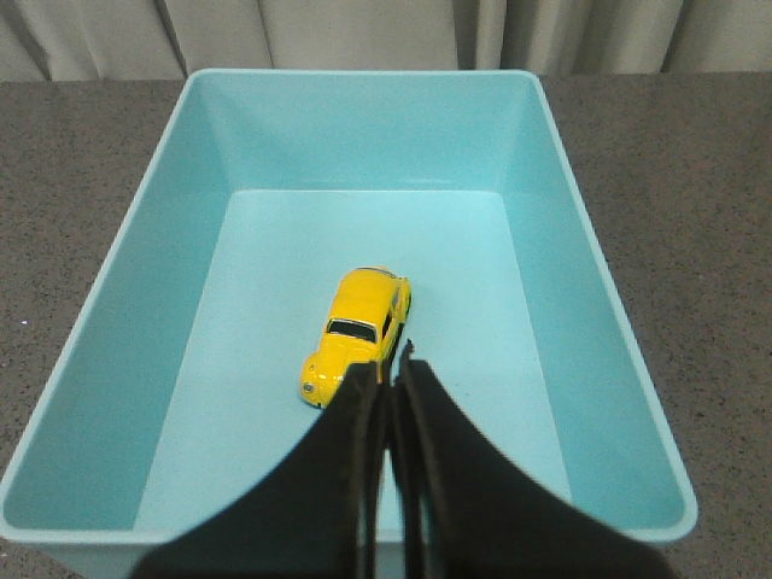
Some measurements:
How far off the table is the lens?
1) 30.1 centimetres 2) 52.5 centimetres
1) 30.1 centimetres
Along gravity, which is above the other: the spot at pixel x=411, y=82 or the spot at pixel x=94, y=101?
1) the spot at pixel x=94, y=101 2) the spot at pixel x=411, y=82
2) the spot at pixel x=411, y=82
